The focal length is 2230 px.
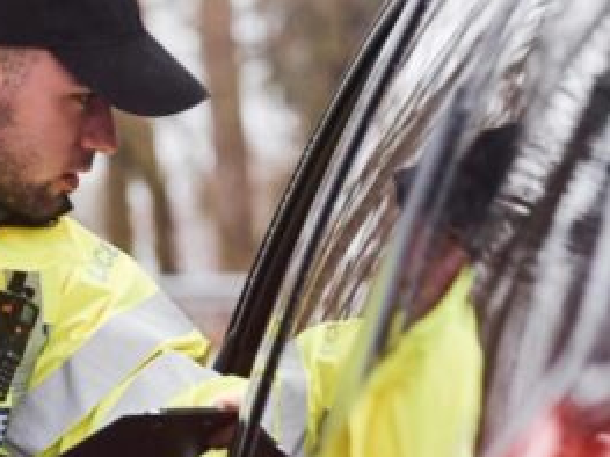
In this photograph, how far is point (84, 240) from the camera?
3.36 metres

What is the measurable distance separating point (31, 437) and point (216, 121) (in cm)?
2107

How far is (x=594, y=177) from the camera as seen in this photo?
1.37m

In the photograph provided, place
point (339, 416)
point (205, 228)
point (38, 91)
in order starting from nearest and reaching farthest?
point (339, 416) < point (38, 91) < point (205, 228)

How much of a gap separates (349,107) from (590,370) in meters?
1.78

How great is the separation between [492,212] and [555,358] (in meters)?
0.19

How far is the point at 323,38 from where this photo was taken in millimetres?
32866

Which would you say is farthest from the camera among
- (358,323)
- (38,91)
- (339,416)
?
(38,91)

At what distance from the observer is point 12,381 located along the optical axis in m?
3.07

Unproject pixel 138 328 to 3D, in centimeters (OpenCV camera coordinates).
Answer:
(-25, 15, 334)

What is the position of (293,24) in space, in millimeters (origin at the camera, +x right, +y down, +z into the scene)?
(-174, -3034, 33370)

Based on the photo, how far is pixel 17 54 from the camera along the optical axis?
293 cm

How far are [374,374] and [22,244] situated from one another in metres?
1.63

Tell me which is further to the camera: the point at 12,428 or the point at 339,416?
the point at 12,428

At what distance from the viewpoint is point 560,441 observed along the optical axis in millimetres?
1271

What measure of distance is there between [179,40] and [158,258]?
6.19m

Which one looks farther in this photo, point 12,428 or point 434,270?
point 12,428

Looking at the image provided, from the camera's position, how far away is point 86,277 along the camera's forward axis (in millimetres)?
3317

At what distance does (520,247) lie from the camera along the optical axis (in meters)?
1.45

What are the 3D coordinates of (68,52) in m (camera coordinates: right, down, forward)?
(-0.32, -0.23, 2.98)

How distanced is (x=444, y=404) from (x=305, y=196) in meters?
1.75

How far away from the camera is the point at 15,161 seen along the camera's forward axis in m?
2.97
